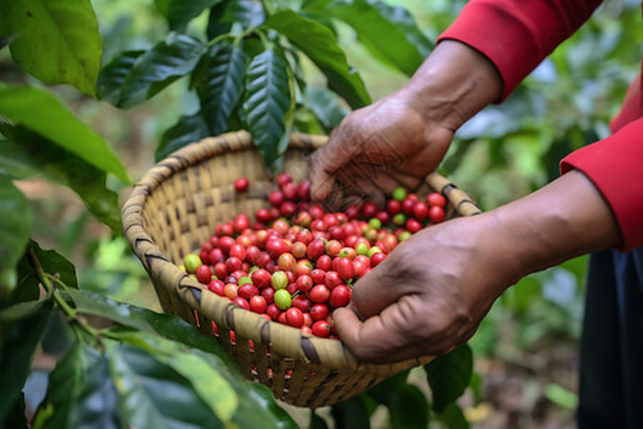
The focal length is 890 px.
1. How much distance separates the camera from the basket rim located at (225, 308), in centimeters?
59.4 cm
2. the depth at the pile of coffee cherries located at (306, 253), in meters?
0.800 m
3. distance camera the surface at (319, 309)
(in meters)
0.722 m
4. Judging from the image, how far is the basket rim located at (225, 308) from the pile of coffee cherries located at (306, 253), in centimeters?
21.3 cm
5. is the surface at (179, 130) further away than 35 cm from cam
Yes
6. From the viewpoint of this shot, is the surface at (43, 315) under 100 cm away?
Yes
